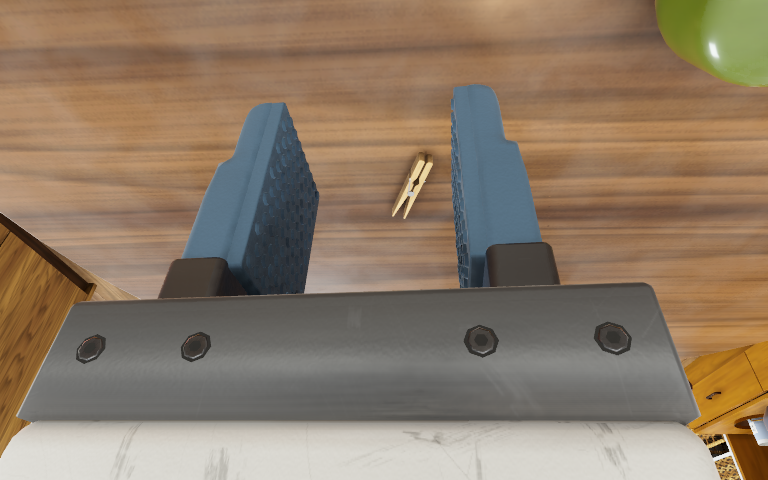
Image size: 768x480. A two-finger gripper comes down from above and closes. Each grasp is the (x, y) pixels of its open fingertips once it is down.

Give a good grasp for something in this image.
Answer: [[391, 179], [430, 188]]

